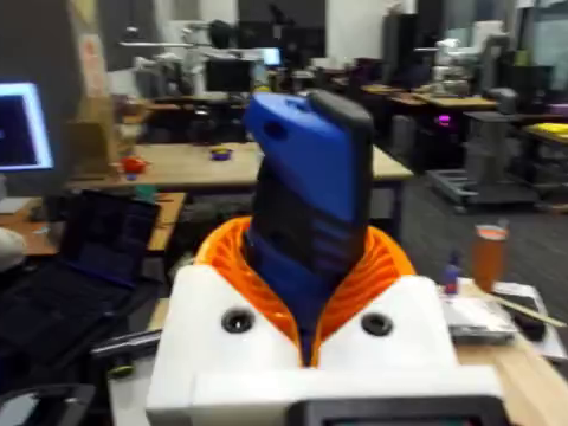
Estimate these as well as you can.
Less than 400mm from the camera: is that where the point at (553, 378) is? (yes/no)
no
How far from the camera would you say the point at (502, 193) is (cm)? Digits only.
449.8
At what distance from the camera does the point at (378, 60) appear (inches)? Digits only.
299.2
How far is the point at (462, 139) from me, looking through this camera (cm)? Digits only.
562.0
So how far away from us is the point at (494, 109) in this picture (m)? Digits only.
5.221
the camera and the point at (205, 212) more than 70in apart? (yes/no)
yes
